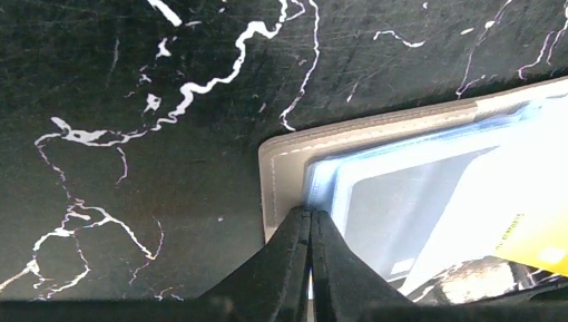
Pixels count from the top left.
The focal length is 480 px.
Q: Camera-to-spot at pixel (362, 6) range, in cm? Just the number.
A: 9.1
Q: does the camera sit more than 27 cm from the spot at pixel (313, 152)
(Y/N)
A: N
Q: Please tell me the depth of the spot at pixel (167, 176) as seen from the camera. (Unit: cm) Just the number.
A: 11.8
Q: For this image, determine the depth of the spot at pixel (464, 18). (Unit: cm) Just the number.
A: 10.1
